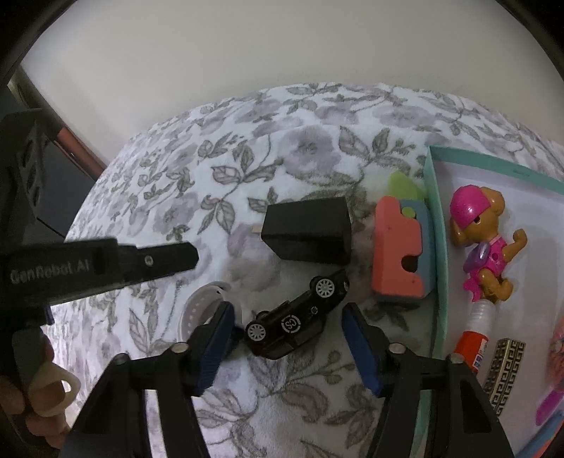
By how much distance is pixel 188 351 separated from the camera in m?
0.07

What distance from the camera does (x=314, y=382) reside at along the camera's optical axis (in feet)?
0.39

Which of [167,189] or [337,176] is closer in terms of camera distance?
[337,176]

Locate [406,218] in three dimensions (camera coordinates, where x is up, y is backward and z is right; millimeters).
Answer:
(20, -126, 80)

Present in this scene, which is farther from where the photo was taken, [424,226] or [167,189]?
[167,189]

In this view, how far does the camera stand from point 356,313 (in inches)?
4.05

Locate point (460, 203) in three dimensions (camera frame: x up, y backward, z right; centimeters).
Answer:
(2.9, -10.4, 11.2)

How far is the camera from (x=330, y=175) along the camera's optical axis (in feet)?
0.61

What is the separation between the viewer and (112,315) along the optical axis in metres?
0.20

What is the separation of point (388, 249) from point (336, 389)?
9.3 centimetres

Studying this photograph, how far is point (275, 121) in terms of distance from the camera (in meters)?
0.26

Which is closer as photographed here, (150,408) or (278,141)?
(150,408)

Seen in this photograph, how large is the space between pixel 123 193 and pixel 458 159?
50.8cm

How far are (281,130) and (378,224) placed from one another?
0.599ft

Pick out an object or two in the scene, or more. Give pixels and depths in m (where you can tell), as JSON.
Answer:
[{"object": "black charger", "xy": [308, 230], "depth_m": 0.122}, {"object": "flowered blanket", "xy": [246, 158], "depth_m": 0.233}, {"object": "teal tray", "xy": [438, 225], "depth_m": 0.111}, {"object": "black toy car", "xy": [296, 322], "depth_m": 0.111}, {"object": "foam blocks", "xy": [396, 253], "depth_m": 0.119}, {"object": "glue stick", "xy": [476, 338]}]

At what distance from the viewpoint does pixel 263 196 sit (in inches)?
7.81

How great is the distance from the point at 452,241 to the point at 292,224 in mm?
116

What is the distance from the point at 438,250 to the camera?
4.33 inches
